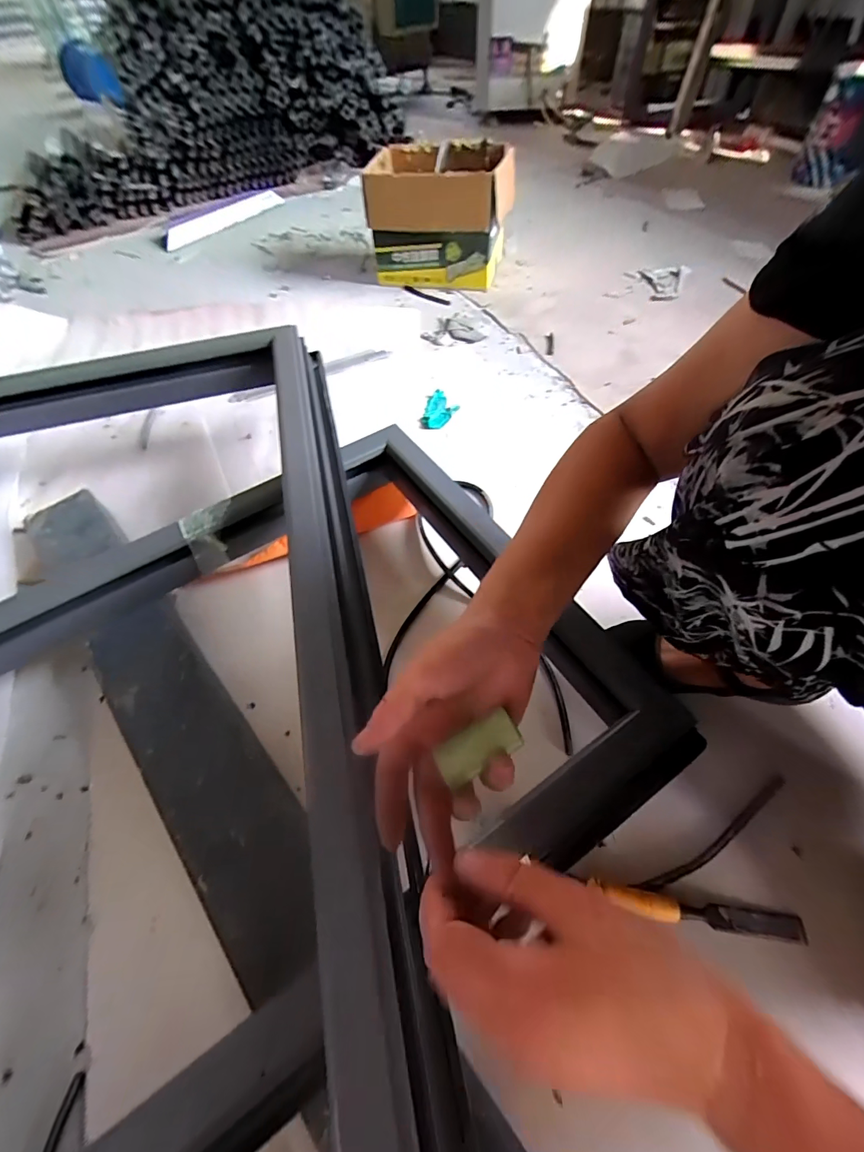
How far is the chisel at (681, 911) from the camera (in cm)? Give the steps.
Opposite edges: (608, 897), (805, 930)
Actual size ≈ 18.3 cm
Size in the image = √((805 - 608)² + (930 - 897)²) = 200 px
Focal length ≈ 430 px
Distance = focal length × actual size / size in the image = 430 × 18.3 / 200 = 39.3 cm
